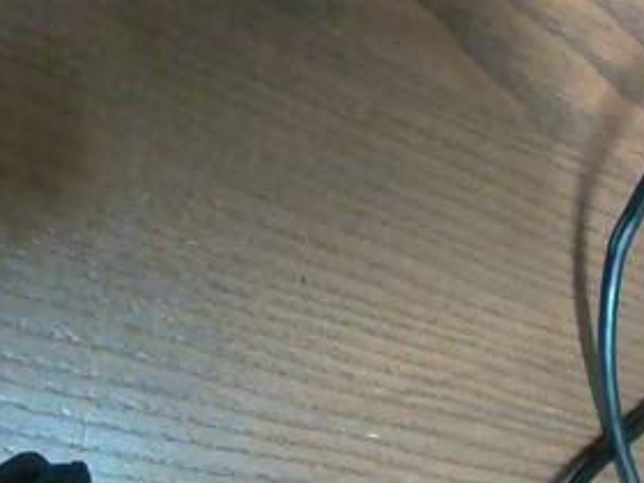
[request] How far away does the spot at pixel <633, 470> sit from the point where this was shot? Answer in a sentence.
[reply] The spot at pixel <633, 470> sits about 21 centimeters away.
[request] How far away does the spot at pixel <258, 334> sit from the point where this was shot? Answer in a sentence.
[reply] The spot at pixel <258, 334> sits about 16 centimeters away.
[request] How far away does the spot at pixel <320, 357> sit from the point where this was shot? Answer in a sentence.
[reply] The spot at pixel <320, 357> sits about 17 centimeters away.
[request] How far away does the spot at pixel <403, 410> sit from the point where this was shot? Answer in a sentence.
[reply] The spot at pixel <403, 410> sits about 18 centimeters away.
[request] How far away does the spot at pixel <37, 97> sit from the point where this was shot? Answer in a sentence.
[reply] The spot at pixel <37, 97> sits about 14 centimeters away.
[request] How far away does the spot at pixel <272, 44> sit from the point where this was shot? Answer in a sentence.
[reply] The spot at pixel <272, 44> sits about 16 centimeters away.
[request] Checking: how far is the spot at pixel <261, 277> from my camera right now? Tell me briefly.
[reply] 16 centimeters or so.
[request] How far are the spot at pixel <272, 44> and the spot at pixel <403, 410> from each other? Tell me briefly.
[reply] About 9 centimeters.
